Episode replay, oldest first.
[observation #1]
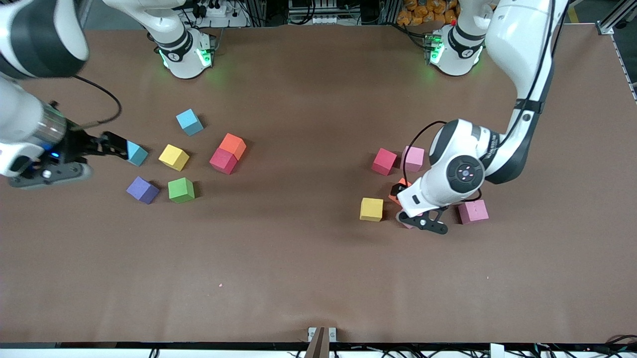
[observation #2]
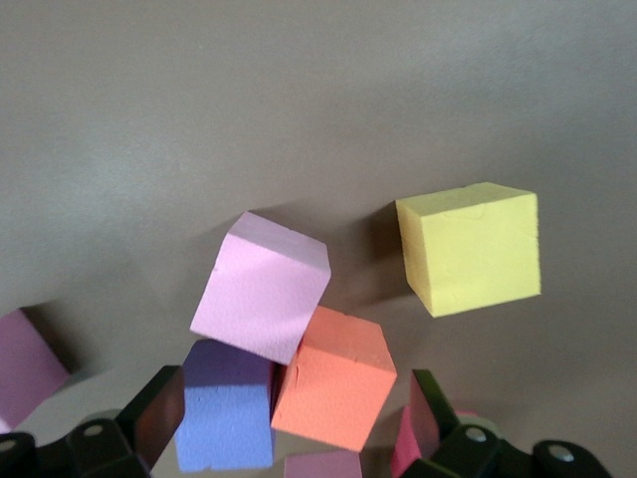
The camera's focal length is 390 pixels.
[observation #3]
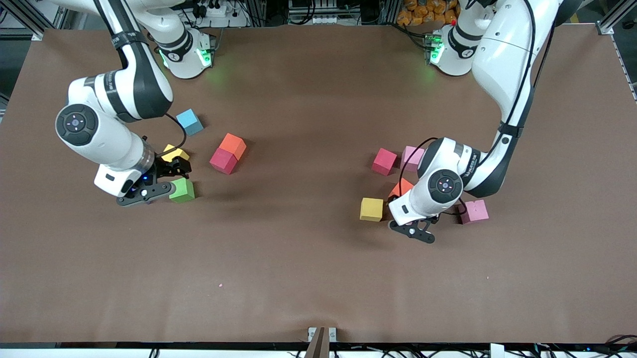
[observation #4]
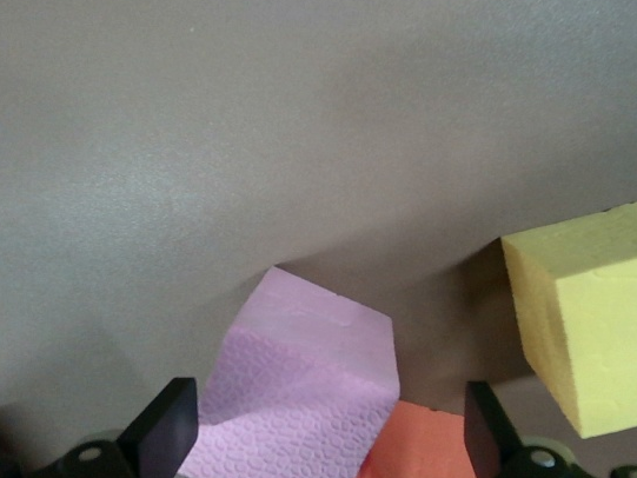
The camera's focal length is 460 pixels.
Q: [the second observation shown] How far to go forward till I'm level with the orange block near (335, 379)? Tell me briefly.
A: Roughly 6.0 cm.
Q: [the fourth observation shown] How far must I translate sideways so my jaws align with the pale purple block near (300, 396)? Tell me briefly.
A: 0.9 cm to the left.
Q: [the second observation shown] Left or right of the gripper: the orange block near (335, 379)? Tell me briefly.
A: Right.
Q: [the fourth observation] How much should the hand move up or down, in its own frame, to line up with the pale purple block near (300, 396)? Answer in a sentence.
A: You need 1.2 cm up.
